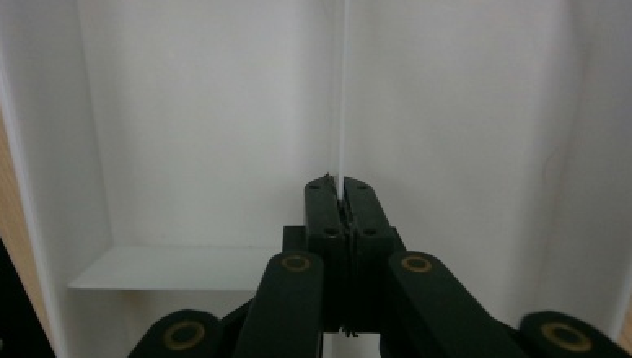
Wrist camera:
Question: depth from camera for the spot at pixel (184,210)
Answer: approximately 0.176m

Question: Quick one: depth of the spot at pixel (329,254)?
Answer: approximately 0.085m

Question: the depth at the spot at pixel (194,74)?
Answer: approximately 0.168m

